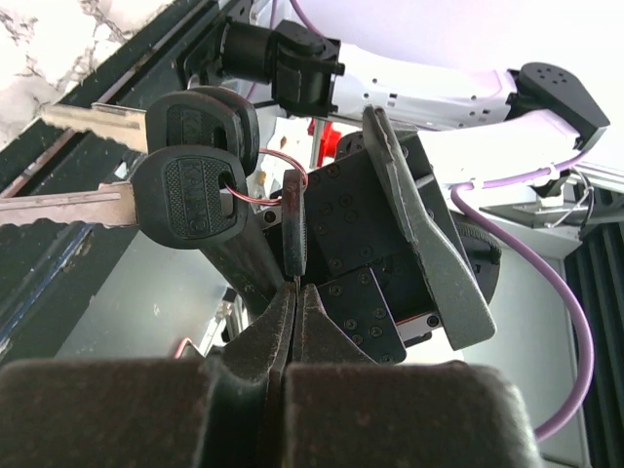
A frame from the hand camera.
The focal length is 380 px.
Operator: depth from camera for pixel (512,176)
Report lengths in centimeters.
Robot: around 36.1 cm
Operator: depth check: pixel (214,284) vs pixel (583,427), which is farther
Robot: pixel (583,427)
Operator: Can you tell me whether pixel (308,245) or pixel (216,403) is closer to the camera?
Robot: pixel (216,403)
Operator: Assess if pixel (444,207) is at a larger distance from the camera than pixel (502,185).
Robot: no
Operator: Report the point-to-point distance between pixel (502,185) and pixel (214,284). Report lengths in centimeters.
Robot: around 51.1 cm
